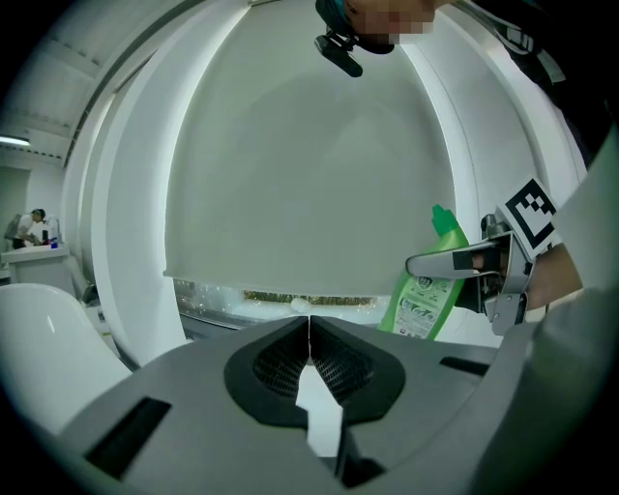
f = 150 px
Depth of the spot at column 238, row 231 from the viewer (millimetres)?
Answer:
around 325 millimetres
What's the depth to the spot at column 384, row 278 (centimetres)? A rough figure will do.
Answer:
around 31 centimetres
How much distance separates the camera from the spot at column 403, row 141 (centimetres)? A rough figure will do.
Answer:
around 28 centimetres
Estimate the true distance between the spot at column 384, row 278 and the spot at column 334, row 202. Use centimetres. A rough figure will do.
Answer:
around 21 centimetres
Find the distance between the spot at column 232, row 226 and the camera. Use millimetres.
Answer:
around 326 millimetres
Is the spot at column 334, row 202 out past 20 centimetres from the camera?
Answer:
yes
